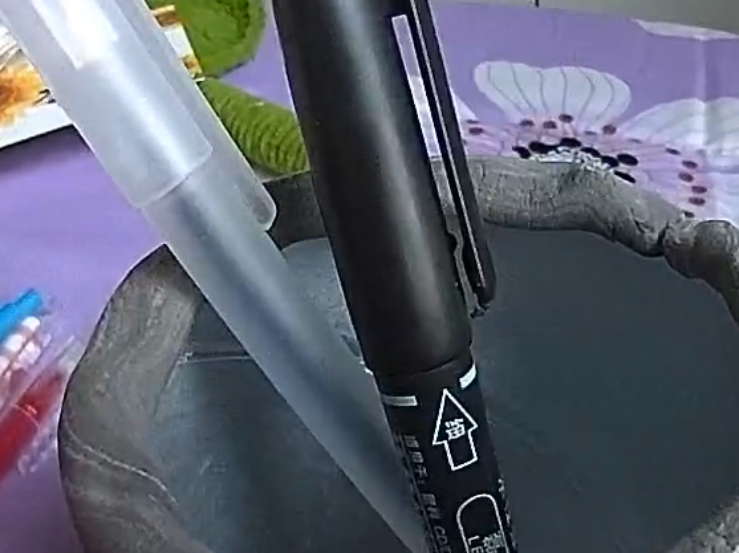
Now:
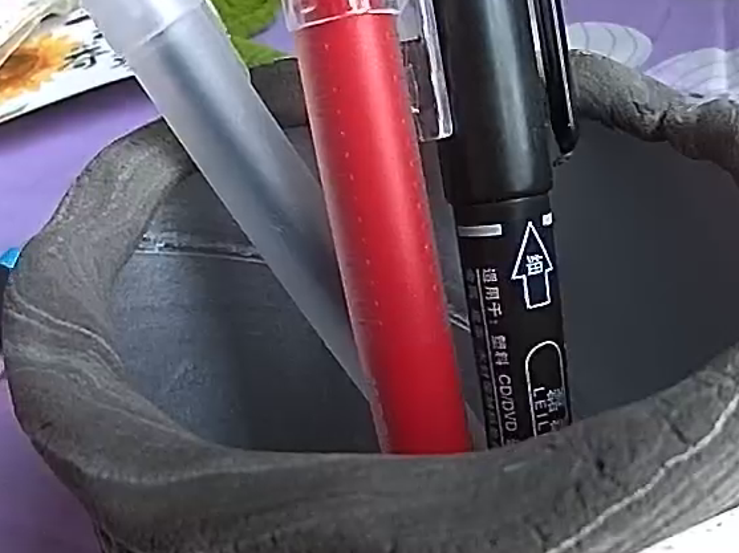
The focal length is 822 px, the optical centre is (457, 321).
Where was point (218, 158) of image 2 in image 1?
moved
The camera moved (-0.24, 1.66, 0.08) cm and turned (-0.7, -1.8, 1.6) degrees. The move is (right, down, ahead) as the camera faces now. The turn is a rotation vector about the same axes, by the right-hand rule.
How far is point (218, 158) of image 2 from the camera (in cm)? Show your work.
In image 1: it moved, so can't triangulate
Depth: about 7.5 cm
